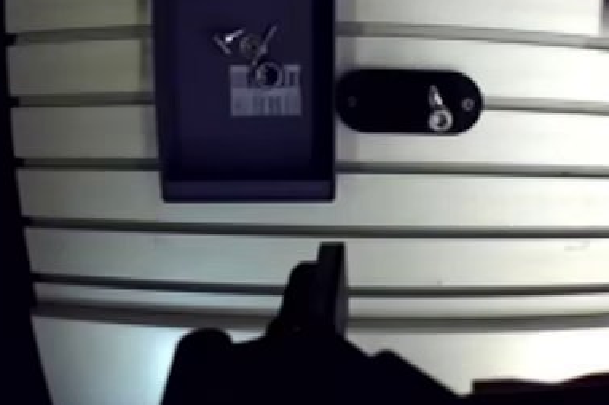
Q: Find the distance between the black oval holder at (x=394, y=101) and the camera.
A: about 42.8 centimeters
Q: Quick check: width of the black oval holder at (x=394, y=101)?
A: about 4.6 centimeters
